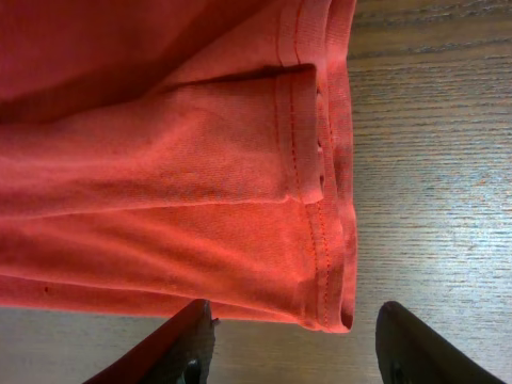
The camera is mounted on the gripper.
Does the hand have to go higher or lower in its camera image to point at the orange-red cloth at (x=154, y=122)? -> Up.
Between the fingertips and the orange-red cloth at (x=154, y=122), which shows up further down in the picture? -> The fingertips.
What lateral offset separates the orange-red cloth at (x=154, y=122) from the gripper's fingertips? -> 5.2 cm left.
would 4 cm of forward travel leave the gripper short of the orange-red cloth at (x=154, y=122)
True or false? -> True.
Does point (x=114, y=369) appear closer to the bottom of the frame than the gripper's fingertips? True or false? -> True.
